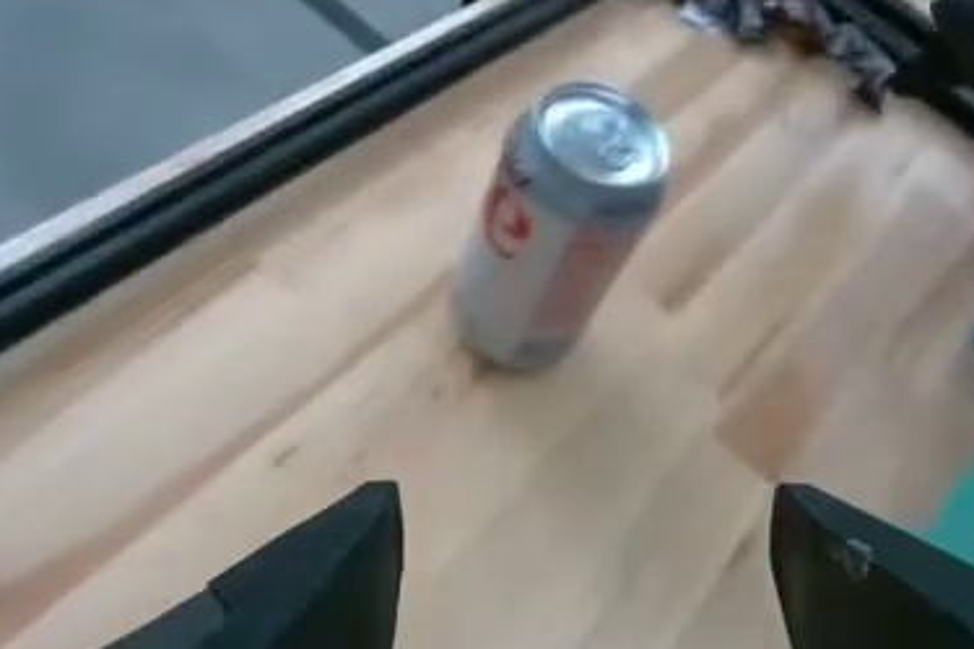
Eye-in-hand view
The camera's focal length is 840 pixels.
Q: From the gripper's perspective, how far above or below its aim is the silver drink can seen at (580, 177) (centimeters)? No need to be exact.
A: Up by 2cm
Q: fingertips to the silver drink can seen at (580, 177), forward component along the gripper's pointing direction only (centimeters)? No need to be exact.
A: 21cm
